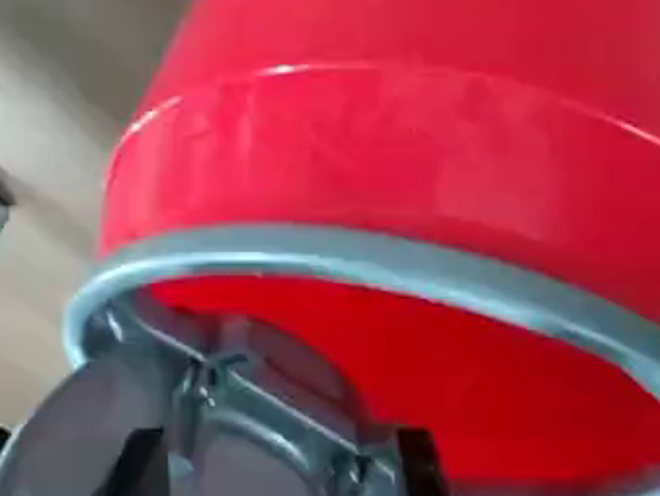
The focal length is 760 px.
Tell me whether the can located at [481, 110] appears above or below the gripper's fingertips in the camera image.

Above

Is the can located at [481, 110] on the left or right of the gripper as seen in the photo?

Right

